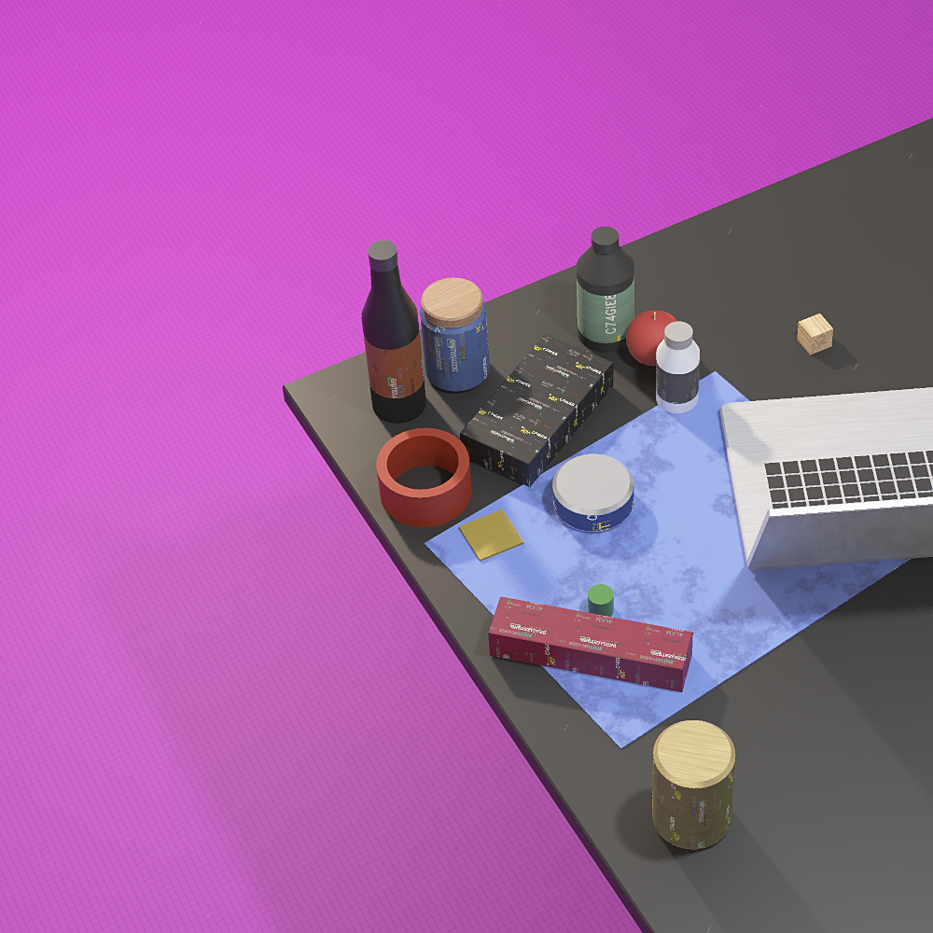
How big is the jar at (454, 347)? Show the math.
Actual size ≈ 12.6 cm
Opposite edges: (450, 278), (458, 390)
Apparent size = √((458 - 450)² + (390 - 278)²) = 112 px
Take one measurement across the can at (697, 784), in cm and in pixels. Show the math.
Actual size ≈ 7.2 cm
Opposite edges: (652, 783), (732, 785)
Apparent size = √((732 - 652)² + (785 - 783)²) = 80 px
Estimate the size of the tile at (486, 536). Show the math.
Actual size ≈ 5.0 cm
Opposite edges: (469, 543), (512, 526)
Apparent size = √((512 - 469)² + (543 - 526)²) = 46 px
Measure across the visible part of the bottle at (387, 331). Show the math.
Actual size ≈ 5.9 cm
Opposite edges: (363, 334), (418, 328)
Apparent size = √((418 - 363)² + (334 - 328)²) = 55 px
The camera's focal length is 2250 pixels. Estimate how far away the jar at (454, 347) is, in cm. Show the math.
Depth = focal length × actual size / apparent size = 2250 × 12.6 / 112 = 253.1 cm
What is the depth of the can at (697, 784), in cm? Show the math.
Depth = focal length × actual size / apparent size = 2250 × 7.2 / 80 = 202.5 cm
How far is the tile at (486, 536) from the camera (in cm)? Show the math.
Depth = focal length × actual size / apparent size = 2250 × 5.0 / 46 = 244.6 cm
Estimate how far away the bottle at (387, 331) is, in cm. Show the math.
Depth = focal length × actual size / apparent size = 2250 × 5.9 / 55 = 241.4 cm
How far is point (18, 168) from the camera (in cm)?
375.6
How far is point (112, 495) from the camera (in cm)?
325.9
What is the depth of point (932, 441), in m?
2.392
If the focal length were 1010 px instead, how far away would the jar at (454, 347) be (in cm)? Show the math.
Depth = focal length × actual size / apparent size = 1010 × 12.6 / 112 = 113.6 cm
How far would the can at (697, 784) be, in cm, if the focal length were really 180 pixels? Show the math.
Depth = focal length × actual size / apparent size = 180 × 7.2 / 80 = 16.2 cm
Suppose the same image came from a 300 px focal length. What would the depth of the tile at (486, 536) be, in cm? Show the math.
Depth = focal length × actual size / apparent size = 300 × 5.0 / 46 = 32.6 cm
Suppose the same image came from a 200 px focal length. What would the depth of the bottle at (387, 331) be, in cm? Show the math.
Depth = focal length × actual size / apparent size = 200 × 5.9 / 55 = 21.5 cm
